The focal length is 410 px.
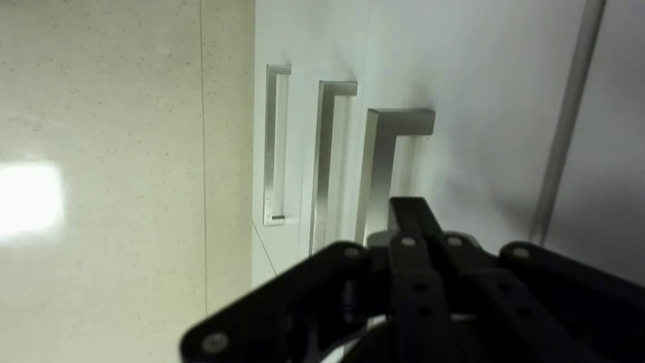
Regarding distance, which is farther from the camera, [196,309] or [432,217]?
[196,309]

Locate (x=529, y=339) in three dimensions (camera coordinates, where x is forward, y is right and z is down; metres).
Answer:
(0.077, 0.040, 0.030)

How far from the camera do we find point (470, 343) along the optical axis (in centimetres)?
8.7

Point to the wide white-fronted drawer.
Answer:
(491, 78)

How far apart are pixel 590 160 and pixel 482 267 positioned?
0.07 m

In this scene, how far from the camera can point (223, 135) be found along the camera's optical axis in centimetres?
87.1

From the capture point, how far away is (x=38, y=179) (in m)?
0.79

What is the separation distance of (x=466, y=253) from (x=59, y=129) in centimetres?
84.7

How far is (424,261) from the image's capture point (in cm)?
11.6

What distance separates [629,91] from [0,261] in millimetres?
1009

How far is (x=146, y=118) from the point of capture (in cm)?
81.4

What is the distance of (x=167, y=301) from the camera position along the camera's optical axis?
0.95 meters

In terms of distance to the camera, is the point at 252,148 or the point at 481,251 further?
the point at 252,148

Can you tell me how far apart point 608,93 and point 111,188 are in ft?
2.86

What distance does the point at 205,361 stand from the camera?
0.08 meters

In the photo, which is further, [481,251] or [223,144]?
[223,144]

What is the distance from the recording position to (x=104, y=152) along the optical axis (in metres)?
0.81

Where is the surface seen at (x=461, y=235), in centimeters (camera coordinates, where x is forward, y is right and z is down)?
(12.9, 4.4, 1.7)
